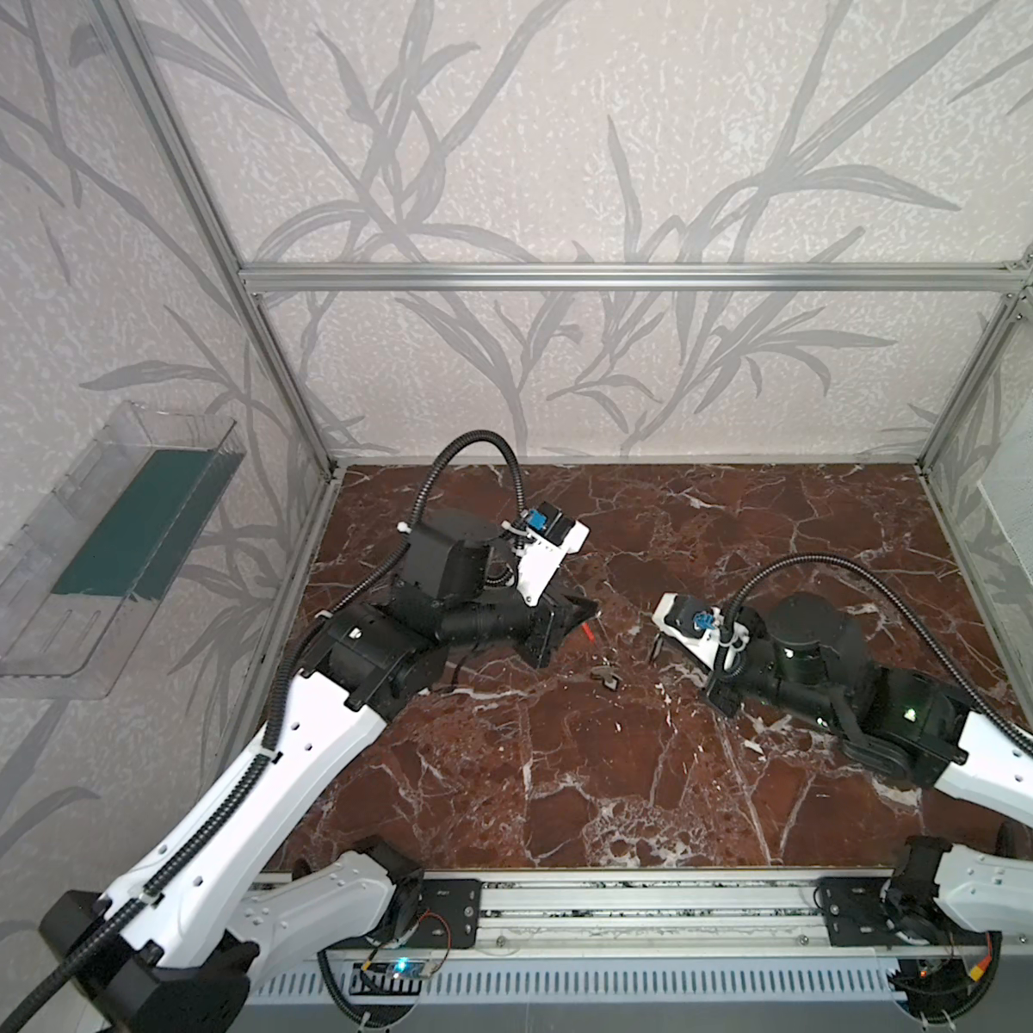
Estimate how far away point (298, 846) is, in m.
0.803
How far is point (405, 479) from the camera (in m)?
1.230
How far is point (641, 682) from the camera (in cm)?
94.6
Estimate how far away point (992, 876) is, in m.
0.597
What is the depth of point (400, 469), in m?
1.248
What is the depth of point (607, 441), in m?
1.251
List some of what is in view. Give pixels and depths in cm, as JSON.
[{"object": "aluminium base rail", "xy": [751, 914], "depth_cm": 76.0}, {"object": "right wiring bundle", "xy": [933, 990], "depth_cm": 73.6}]
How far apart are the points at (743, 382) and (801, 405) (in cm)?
12.8
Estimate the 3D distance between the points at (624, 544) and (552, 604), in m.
0.542
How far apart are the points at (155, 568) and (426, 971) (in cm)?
52.6
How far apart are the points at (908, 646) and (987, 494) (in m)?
0.258
